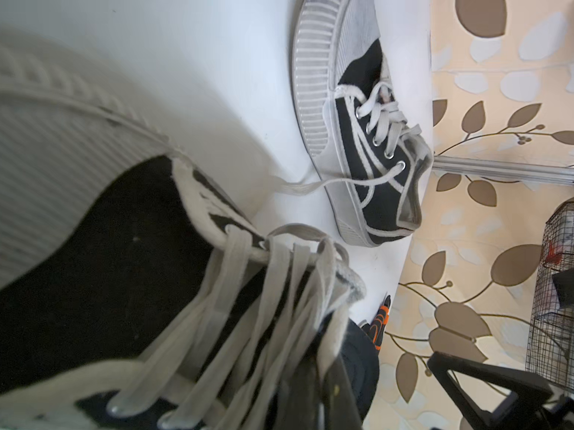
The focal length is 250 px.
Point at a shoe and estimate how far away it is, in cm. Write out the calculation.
Location: (363, 144)
Endpoints: (303, 138), (396, 102)
Span in the image = sqrt((396 - 303)^2 + (138 - 102)^2) = 100 px
Real span ≈ 8.6 cm
Distance from the camera = focal length * real span / span in the image = 250 * 8.6 / 100 = 21.5 cm
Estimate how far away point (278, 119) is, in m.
0.18
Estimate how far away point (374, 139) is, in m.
0.21
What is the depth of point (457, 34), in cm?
47.7
